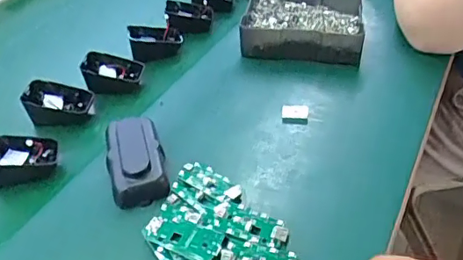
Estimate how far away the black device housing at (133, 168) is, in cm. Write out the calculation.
Opposite edges: (128, 117), (144, 206)
Real size ≈ 8.7 cm
Size in the image = √((144 - 128)² + (206 - 117)²) = 90 px
Focal length ≈ 500 px
Depth = focal length · real size / size in the image = 500 · 8.7 / 90 = 48.3 cm
